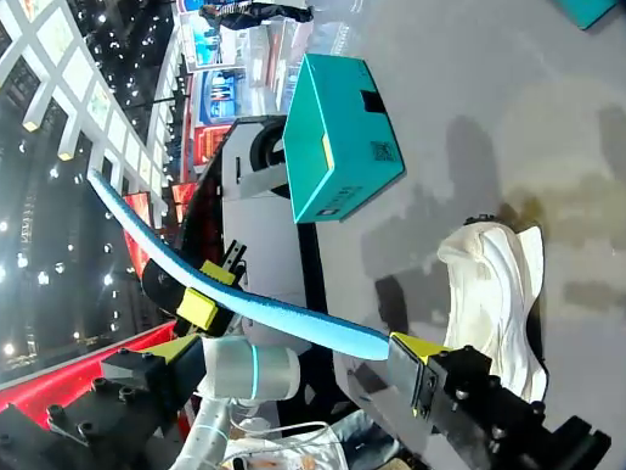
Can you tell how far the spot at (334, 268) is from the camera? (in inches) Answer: About 34.7 in.
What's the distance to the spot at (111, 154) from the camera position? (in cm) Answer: The camera is 491.2 cm from the spot at (111, 154).
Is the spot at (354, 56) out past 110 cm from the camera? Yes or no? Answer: No
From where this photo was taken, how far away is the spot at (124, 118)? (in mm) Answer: 5267 mm from the camera.
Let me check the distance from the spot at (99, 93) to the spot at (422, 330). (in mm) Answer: Roughly 7667 mm.
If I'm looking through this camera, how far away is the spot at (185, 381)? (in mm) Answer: Looks like 79 mm.
